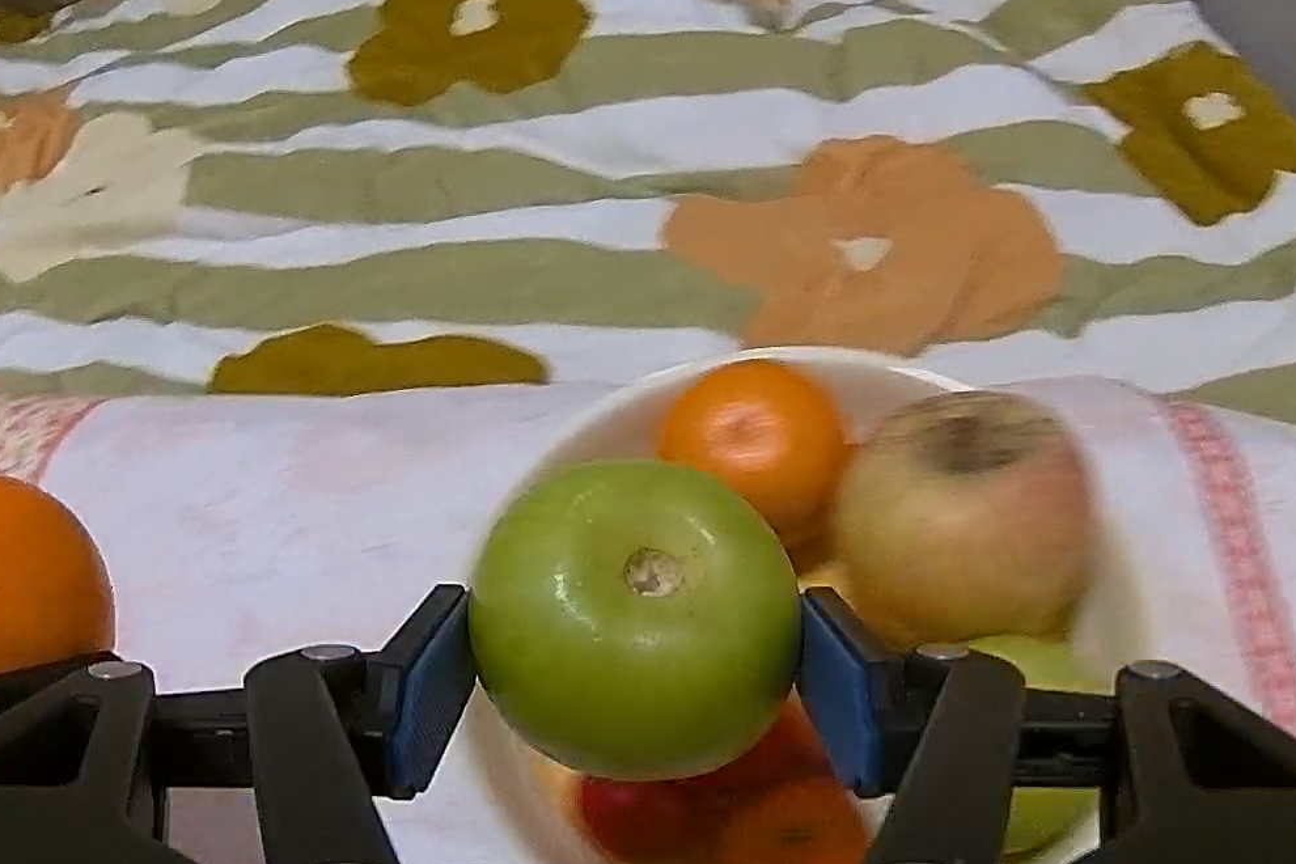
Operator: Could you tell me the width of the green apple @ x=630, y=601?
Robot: 4.4 cm.
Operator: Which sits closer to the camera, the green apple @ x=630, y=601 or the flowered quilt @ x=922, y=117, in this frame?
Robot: The green apple.
